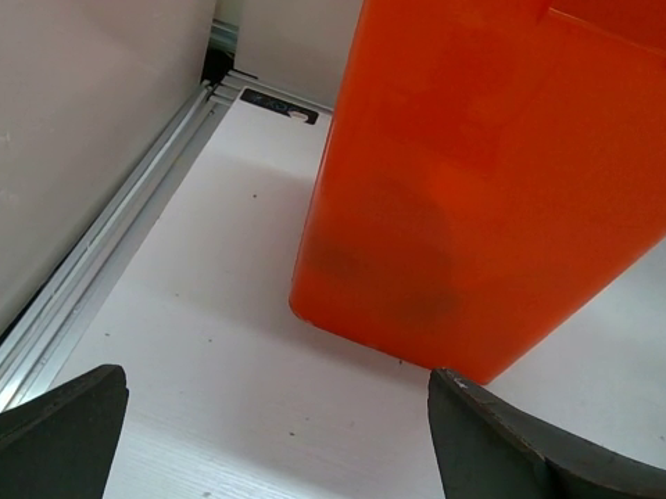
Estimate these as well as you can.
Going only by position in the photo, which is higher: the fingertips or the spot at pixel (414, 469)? The fingertips
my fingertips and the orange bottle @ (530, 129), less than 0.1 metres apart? No
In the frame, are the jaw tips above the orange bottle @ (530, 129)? No
